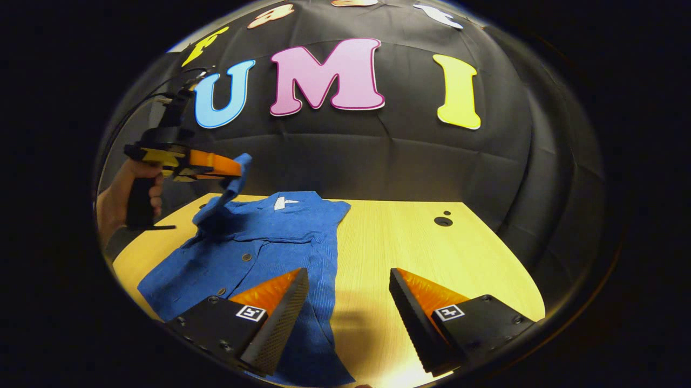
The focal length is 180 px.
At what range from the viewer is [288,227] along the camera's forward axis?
0.40 m

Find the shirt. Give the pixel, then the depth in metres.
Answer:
(270, 237), 0.350 metres

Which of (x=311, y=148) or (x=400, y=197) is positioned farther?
(x=400, y=197)

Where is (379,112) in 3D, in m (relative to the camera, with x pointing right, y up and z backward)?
(0.094, 0.276, -0.425)

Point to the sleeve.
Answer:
(224, 202)

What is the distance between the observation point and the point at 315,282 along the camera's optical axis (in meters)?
0.23

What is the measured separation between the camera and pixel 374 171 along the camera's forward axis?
1.738ft

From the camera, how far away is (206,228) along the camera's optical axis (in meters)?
0.34

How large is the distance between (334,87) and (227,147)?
468 mm

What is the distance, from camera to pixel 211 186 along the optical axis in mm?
628

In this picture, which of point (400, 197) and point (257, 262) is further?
point (400, 197)

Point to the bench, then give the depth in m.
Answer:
(410, 242), 0.343 m

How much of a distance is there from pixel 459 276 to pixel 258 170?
0.68 metres

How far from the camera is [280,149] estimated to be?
52.2 centimetres

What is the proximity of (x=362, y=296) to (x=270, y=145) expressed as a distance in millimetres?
550

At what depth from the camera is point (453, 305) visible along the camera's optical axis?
0.207 feet

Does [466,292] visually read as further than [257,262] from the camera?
No

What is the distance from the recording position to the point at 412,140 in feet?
1.50

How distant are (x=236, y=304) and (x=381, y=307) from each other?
0.20 metres

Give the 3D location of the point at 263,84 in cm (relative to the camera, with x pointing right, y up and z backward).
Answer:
(-27.5, 42.7, -40.0)
